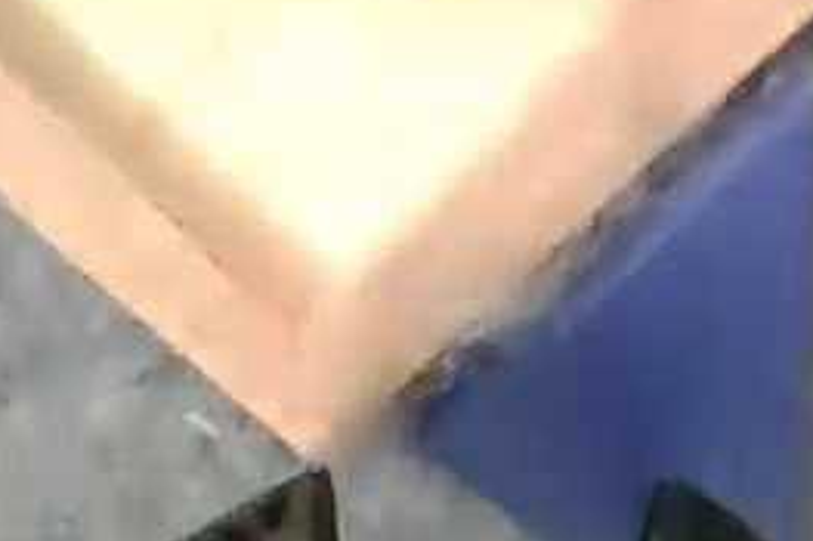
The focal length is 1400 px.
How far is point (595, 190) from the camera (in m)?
0.115
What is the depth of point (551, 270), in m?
0.122
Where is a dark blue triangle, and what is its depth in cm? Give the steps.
Pixel: (659, 335)
Opposite edges: (595, 231), (806, 461)
Size in the image = √((806 − 595)² + (461 − 231)²) = 312 px
Real size ≈ 2.8 cm
Depth = focal length × real size / size in the image = 1400 × 2.8 / 312 = 12.6 cm
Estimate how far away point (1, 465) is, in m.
0.135
